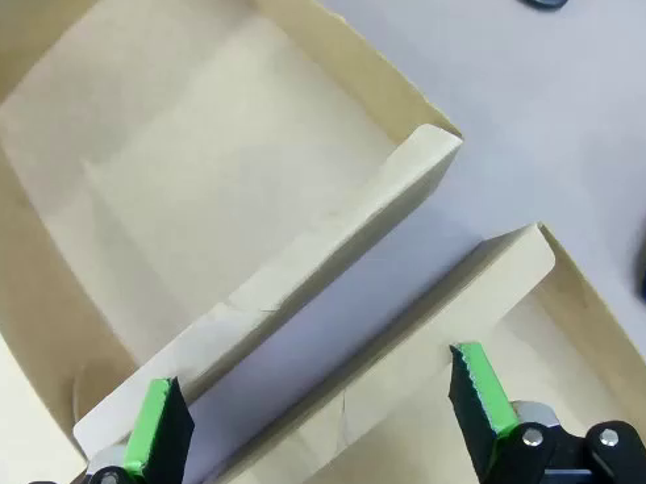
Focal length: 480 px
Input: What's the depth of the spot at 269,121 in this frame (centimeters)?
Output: That's 24.7 cm.
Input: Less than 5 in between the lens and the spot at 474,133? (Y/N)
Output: N
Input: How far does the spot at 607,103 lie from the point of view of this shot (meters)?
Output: Looks like 0.234 m.
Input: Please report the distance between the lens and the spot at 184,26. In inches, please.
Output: Its depth is about 10.0 in.
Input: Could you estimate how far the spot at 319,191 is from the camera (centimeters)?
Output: Around 24.3 cm.
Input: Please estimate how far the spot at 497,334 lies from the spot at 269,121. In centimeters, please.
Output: They're about 16.4 cm apart.
